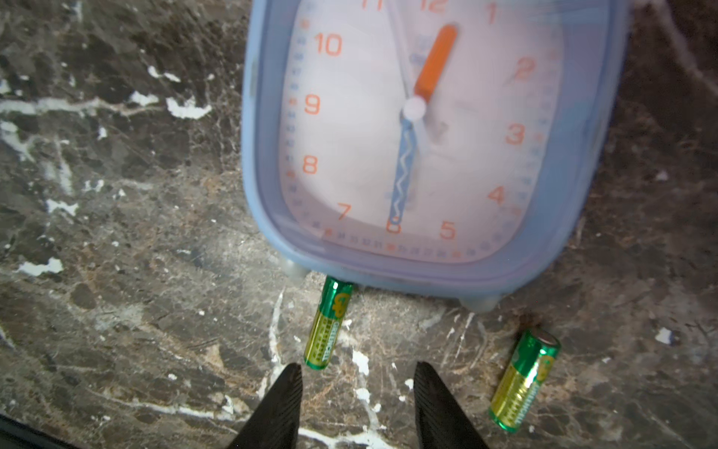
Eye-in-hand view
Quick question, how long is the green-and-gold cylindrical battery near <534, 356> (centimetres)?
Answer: 5.0cm.
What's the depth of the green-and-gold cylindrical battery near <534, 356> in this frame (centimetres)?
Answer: 11.2cm.
